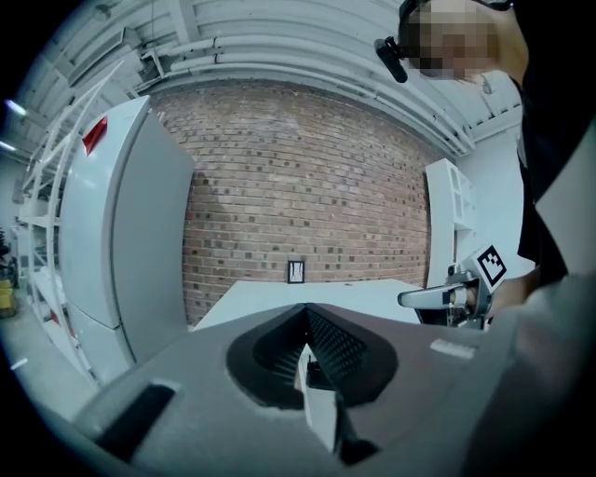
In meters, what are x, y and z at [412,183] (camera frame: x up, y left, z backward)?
(0.541, -1.140, -1.184)

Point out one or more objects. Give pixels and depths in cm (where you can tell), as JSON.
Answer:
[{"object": "small black-framed card", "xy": [295, 272], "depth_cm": 90.7}, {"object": "brick wall", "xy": [298, 168], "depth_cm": 94.8}, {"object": "grey cabinet", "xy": [121, 234]}]

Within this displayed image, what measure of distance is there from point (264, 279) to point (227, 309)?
1.358ft

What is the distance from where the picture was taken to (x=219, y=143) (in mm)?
833

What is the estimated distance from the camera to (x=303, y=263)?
3.040ft

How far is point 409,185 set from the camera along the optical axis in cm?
117.2

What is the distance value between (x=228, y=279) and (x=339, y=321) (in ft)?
3.095

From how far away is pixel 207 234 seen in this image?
0.818 meters

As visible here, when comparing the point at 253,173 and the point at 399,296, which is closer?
the point at 399,296

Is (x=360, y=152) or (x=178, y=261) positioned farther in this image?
(x=360, y=152)

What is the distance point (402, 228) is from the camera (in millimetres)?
1135

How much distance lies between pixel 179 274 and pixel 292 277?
725 millimetres

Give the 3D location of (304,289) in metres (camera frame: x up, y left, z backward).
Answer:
(-0.316, -0.015, -0.805)

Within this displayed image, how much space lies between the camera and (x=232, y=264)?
84.9 centimetres

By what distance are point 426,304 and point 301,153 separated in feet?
3.574

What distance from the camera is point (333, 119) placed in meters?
1.019

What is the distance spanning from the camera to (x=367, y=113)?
1.106m

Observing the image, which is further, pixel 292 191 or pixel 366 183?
pixel 366 183
